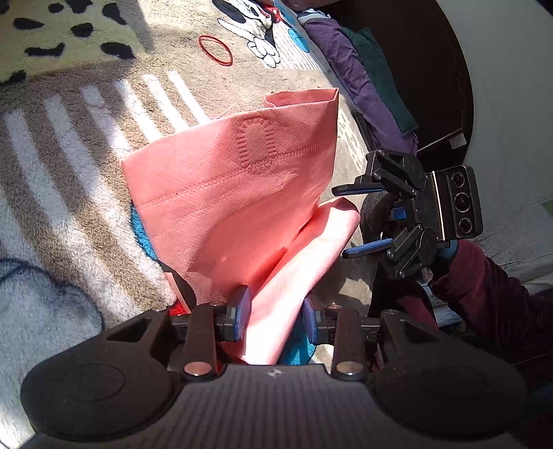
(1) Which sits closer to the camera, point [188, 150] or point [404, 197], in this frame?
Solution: point [188, 150]
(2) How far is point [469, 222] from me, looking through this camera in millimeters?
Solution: 231
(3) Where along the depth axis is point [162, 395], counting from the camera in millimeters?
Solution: 43
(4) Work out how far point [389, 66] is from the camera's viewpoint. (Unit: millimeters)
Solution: 792
